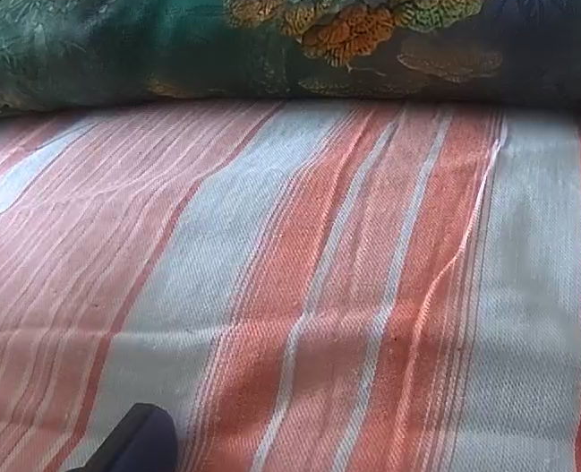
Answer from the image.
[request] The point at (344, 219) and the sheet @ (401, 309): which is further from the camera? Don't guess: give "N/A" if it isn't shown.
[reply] point at (344, 219)
